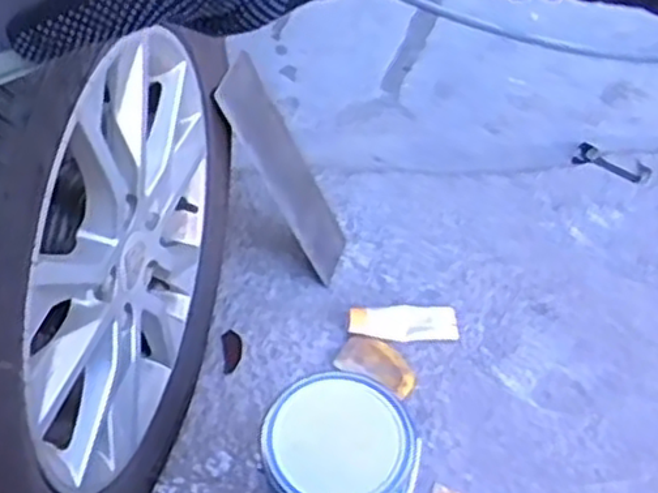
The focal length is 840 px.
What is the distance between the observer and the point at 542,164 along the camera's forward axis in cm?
131.5

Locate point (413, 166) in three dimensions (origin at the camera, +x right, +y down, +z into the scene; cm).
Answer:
(12.9, -12.3, 130.3)

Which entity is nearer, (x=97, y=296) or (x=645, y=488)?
(x=97, y=296)

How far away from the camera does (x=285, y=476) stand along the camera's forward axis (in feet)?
2.689

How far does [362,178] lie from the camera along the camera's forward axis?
4.200ft

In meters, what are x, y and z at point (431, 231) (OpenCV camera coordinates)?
(0.146, -0.021, 1.213)

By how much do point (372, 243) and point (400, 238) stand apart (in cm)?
4.1

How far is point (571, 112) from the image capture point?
4.586ft

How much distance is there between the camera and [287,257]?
3.844ft

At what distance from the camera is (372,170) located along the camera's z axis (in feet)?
4.233

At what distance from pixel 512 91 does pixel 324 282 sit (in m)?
0.509

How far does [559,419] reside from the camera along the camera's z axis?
1041 millimetres

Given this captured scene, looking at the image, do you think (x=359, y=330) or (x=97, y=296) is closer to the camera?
(x=97, y=296)

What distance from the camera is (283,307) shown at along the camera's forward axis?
112.7 centimetres

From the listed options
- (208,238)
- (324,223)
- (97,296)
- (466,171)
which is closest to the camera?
(97,296)

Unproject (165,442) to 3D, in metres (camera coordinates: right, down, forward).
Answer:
(-0.182, 0.218, 0.930)

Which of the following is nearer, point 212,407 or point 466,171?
point 212,407

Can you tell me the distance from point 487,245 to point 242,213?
355mm

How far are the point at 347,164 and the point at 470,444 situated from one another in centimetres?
48.0

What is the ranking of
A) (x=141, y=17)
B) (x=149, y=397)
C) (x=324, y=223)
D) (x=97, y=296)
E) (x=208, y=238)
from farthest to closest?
(x=324, y=223) > (x=208, y=238) > (x=149, y=397) > (x=97, y=296) > (x=141, y=17)

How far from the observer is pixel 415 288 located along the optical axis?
114.9 cm

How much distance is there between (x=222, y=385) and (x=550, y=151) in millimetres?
642

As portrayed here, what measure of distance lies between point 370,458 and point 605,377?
0.392m
